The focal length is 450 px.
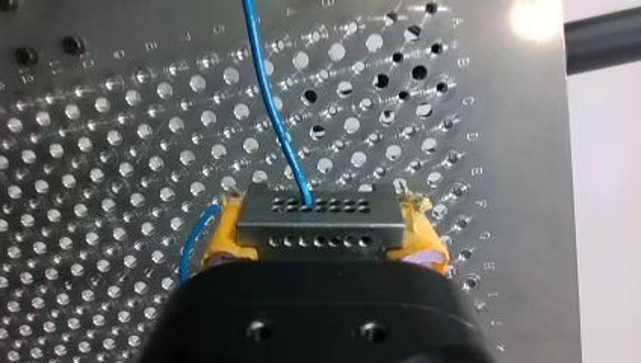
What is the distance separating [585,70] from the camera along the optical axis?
265 mm

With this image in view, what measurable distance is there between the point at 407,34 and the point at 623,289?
0.23 m

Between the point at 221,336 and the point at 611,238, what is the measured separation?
1.025ft

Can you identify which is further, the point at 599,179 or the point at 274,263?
the point at 599,179

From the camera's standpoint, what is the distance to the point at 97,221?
0.29 m

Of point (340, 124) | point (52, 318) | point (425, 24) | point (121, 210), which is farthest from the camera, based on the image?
point (52, 318)

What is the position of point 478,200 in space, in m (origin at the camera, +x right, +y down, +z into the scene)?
(0.092, 0.008, 0.261)

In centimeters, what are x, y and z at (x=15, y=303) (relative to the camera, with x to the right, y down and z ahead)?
(-21.5, 8.2, 32.1)

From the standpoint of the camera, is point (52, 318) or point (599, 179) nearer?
point (599, 179)

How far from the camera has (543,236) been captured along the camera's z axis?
0.867 ft

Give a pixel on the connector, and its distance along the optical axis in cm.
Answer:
[318,217], 11.9 cm

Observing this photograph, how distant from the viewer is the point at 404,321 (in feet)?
0.25

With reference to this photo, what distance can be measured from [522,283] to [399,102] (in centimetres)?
13.4

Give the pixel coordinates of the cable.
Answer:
[275, 114]

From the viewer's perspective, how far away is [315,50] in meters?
0.24

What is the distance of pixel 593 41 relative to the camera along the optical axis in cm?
25.7

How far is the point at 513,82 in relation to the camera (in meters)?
0.24

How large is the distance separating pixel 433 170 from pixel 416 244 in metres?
0.15

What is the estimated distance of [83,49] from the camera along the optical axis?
25.6 centimetres
